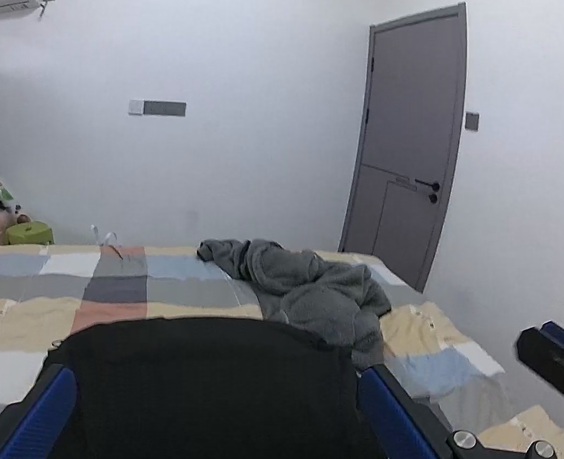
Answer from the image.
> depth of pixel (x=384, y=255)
That's 206.4 cm.
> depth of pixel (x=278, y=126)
That's 210.8 cm.
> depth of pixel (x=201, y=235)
That's 213.4 cm.
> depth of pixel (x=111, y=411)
That's 30.6 cm.
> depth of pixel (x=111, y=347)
That's 41.5 cm.
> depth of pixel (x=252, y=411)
That's 36.2 cm.
